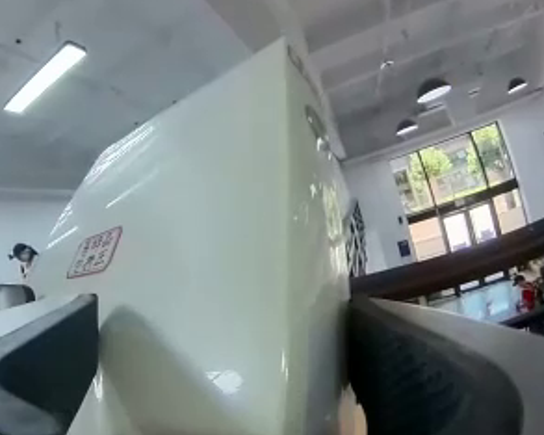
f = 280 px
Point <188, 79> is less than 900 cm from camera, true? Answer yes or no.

yes

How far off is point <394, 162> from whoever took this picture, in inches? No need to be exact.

278 in

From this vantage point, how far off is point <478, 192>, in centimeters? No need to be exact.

642 cm

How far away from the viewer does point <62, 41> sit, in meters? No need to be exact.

2.11 m

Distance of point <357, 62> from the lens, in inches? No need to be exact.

188 in

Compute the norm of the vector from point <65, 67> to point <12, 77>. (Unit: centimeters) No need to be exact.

168 cm

